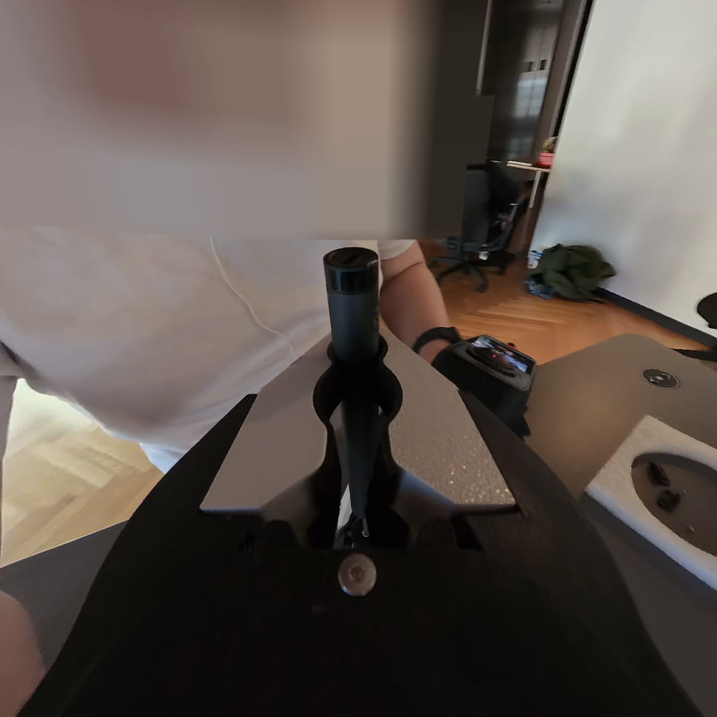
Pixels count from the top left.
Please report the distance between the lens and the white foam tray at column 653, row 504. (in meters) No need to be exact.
~0.26 m
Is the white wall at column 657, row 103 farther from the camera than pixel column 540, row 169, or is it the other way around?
pixel column 540, row 169
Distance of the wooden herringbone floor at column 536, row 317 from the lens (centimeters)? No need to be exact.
~229 cm
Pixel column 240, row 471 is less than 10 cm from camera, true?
yes
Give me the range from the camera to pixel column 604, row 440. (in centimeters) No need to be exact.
~30 cm
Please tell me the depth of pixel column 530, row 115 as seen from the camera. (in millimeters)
~4548 mm
